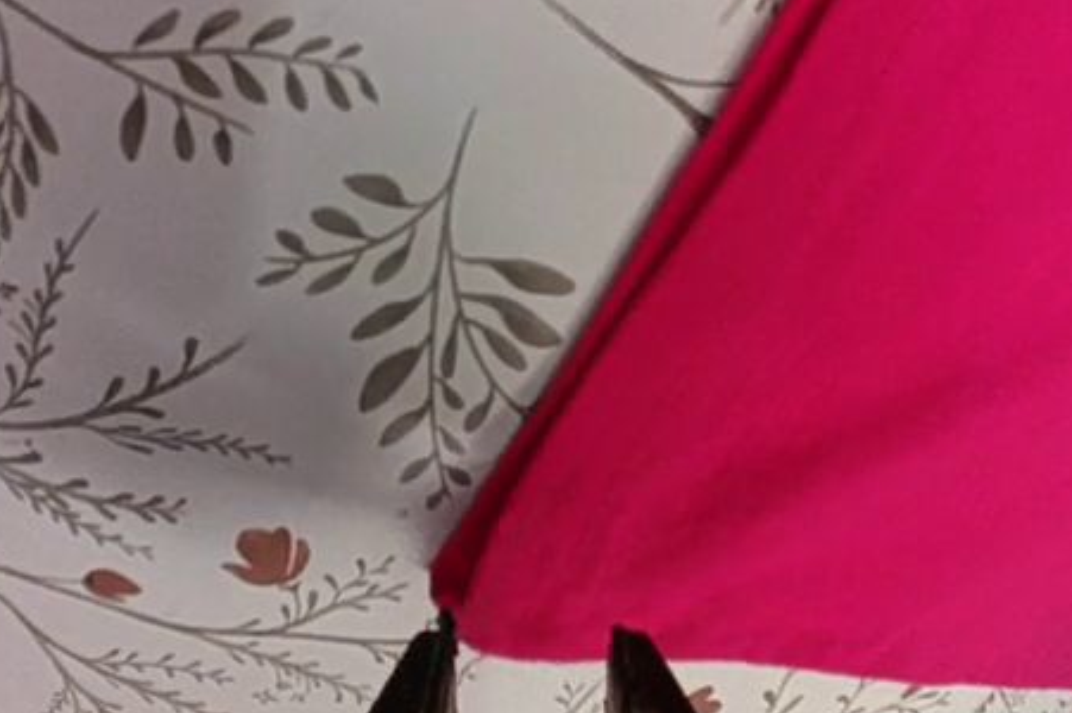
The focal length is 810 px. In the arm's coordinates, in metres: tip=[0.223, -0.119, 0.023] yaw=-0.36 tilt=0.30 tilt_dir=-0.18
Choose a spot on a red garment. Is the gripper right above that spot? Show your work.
Red garment: pixel (925, 400)
Where the gripper would land: (486, 546)
Error right in the image ≈ 0.080 m
Error up in the image ≈ 0.009 m
Image right, in the arm's axes = (cos(yaw), sin(yaw)) = (cos(-0.36), sin(-0.36)) = (0.936, -0.352)
Image up, in the arm's axes = (-sin(yaw), cos(yaw)) = (0.352, 0.936)
Move = error right × image right + error up × image up = 0.080 × (0.936, -0.352) + 0.009 × (0.352, 0.936) = (0.078, -0.020) m
Goal = tip + move = (0.223, -0.119) + (0.078, -0.020) = (0.301, -0.139) m
Distance to move = √(0.078² + (-0.020)²) = 0.081 m
Lined up (within 0.02 m)? 0.081 ≥ 0.02, so no
